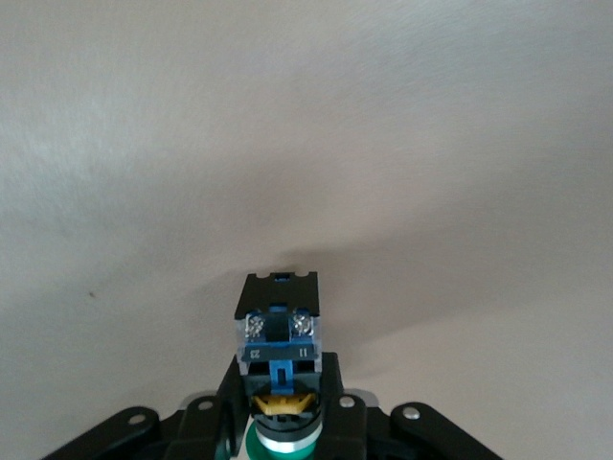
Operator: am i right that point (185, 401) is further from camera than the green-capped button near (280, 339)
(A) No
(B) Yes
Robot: B
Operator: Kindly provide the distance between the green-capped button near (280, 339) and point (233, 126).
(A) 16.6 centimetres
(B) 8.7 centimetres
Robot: B
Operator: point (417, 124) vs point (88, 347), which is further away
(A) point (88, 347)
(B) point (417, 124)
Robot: A
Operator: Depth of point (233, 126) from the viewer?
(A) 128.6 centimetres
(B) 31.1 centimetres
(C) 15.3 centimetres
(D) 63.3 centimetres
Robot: C
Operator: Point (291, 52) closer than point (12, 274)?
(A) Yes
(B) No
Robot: A
